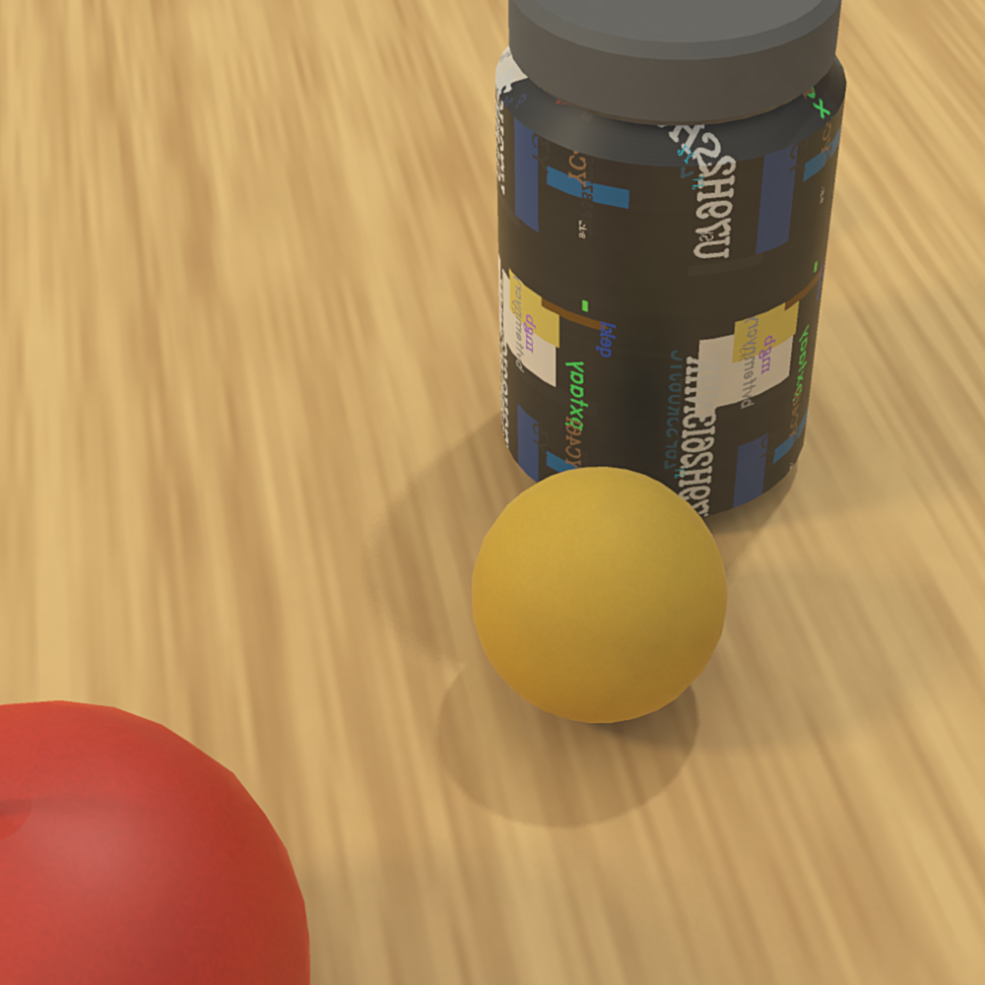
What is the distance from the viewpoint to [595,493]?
30.5 centimetres

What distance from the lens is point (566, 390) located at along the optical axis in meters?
0.343

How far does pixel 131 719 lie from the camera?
251 mm

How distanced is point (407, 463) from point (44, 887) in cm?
17.2

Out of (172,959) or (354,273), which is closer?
(172,959)

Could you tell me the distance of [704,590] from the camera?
304mm

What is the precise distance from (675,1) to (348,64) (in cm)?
21.6

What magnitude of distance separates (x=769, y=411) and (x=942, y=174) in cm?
14.1

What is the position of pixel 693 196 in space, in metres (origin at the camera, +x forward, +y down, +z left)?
(0.309, -0.049, -0.033)

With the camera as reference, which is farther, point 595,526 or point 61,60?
point 61,60

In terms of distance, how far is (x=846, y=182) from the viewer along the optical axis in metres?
0.457

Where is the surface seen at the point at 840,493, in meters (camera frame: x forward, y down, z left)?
(0.370, 0.000, -0.069)

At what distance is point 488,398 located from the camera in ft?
1.297

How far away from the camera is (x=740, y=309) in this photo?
0.327 m

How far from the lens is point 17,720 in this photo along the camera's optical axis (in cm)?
24.3

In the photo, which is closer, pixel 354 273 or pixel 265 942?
pixel 265 942

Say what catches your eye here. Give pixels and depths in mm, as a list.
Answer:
- ball (599, 595): 297 mm

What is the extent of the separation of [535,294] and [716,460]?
0.154 feet
